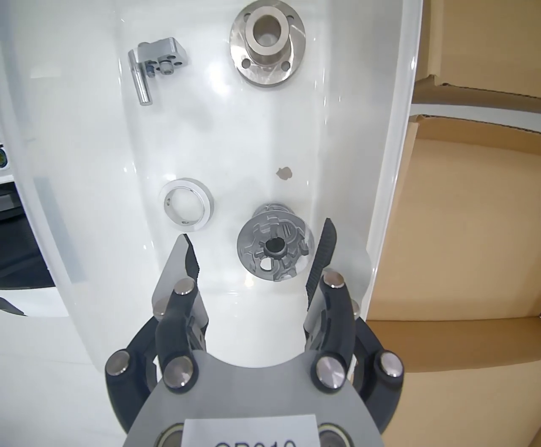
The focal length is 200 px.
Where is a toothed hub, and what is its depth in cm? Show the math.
Pixel: (274, 254)
Endpoints: (247, 222), (304, 267)
Span in pixels = √((304 - 247)² + (267 - 222)²) = 73 px
Physical span ≈ 5.9 cm
Depth = focal length · physical span / span in pixels = 200 · 5.9 / 73 = 16.2 cm
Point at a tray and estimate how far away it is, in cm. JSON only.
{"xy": [393, 127], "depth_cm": 9.4}
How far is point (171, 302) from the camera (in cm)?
8.2
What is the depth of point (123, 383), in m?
0.06
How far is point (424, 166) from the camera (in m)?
0.19
